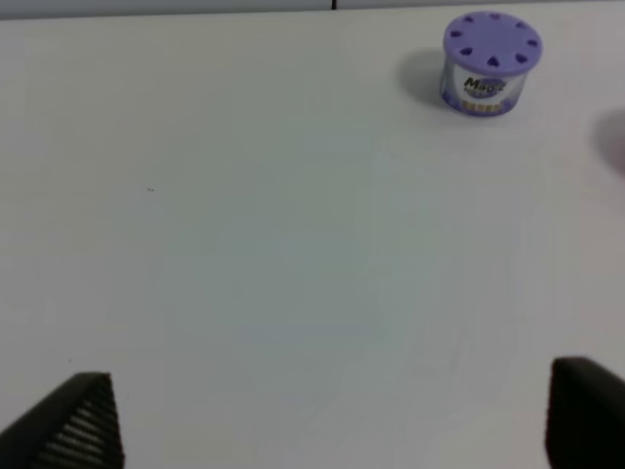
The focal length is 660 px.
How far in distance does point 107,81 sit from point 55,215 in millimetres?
151

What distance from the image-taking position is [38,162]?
19.79 inches

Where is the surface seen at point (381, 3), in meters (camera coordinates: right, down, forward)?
(0.066, -0.221, 0.638)

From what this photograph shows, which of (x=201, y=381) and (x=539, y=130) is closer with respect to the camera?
(x=201, y=381)

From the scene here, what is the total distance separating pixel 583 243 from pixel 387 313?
152 millimetres

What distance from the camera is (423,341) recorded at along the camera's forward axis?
0.411 m

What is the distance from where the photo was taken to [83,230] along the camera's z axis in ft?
1.515

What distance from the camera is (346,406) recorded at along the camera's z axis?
0.383 meters

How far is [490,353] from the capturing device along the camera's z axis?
406mm

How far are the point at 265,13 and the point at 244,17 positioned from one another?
2.0 centimetres

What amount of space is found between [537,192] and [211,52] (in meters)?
0.308

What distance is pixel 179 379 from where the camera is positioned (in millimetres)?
392

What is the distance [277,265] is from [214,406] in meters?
0.108

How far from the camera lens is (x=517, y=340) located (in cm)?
41.4

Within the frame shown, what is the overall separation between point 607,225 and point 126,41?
17.07 inches

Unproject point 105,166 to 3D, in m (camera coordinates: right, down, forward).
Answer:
(-0.157, -0.052, 0.502)

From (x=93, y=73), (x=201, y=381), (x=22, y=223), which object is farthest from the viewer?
(x=93, y=73)

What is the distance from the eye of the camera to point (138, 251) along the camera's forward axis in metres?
0.452

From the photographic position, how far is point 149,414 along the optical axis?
37.7 centimetres

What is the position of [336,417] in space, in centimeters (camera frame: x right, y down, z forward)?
(1.4, 10.5, 37.8)

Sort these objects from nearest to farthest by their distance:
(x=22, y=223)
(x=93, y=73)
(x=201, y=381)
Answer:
1. (x=201, y=381)
2. (x=22, y=223)
3. (x=93, y=73)

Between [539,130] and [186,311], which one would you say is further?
[539,130]

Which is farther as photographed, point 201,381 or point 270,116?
point 270,116
